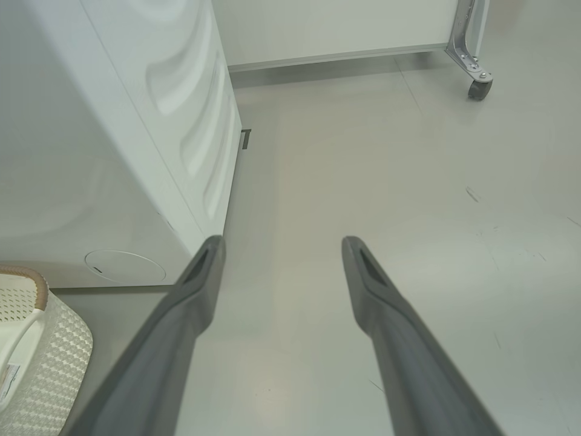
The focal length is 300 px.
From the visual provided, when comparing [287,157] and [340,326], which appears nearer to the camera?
[340,326]

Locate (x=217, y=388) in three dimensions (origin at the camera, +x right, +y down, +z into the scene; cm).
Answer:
(-10.3, 24.0, 39.0)

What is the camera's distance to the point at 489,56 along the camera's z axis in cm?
100.3

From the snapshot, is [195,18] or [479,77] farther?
[479,77]

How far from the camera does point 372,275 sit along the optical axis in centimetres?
9.9

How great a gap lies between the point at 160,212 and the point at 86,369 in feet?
1.005

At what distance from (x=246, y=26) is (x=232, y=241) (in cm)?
65.6

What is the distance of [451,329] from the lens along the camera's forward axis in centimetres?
41.8

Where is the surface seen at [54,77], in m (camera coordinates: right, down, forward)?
(-0.180, -0.108, 0.216)

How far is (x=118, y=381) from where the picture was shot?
0.056 meters

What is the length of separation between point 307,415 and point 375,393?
0.093 meters

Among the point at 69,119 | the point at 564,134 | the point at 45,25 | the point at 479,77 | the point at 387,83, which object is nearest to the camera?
the point at 45,25

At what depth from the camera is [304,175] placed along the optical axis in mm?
688

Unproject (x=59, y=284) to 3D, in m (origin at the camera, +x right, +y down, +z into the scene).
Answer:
(-0.399, 0.113, 0.470)

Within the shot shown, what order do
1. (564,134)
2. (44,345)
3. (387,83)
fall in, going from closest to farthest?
(44,345) → (564,134) → (387,83)

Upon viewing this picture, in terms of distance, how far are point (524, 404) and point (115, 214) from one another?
542 millimetres

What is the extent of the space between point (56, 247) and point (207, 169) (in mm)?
253

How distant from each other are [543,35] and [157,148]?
1384 mm

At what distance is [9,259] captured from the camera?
1.320 ft

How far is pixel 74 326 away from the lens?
39.3 centimetres

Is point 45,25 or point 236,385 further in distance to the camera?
point 236,385

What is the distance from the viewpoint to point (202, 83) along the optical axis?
1.671 feet

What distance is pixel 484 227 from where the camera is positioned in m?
0.535
